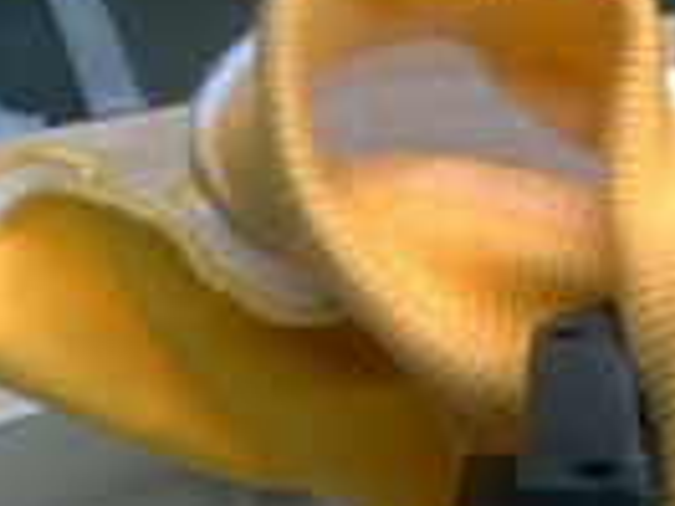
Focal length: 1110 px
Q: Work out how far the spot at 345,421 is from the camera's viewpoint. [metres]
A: 0.155 m.
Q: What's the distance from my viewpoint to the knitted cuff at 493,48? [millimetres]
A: 138 mm.
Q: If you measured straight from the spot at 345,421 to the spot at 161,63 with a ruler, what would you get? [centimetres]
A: 147.9 cm.
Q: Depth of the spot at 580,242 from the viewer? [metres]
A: 0.121 m.
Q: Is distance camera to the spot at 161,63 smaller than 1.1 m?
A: No.
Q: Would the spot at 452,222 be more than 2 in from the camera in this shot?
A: Yes.
